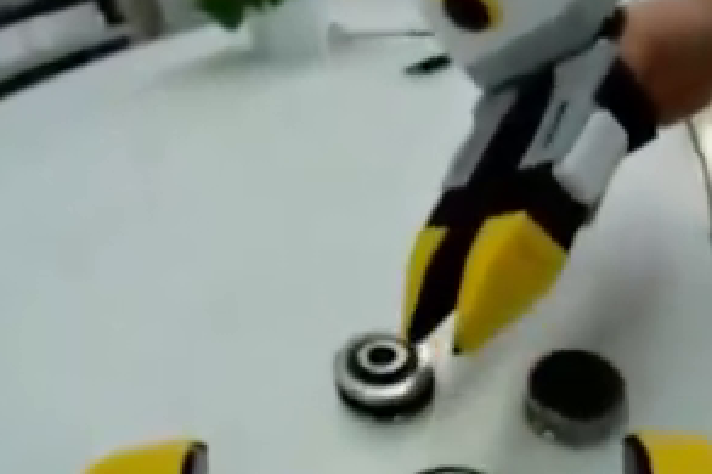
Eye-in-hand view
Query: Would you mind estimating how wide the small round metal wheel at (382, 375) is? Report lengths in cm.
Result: 4.1 centimeters.
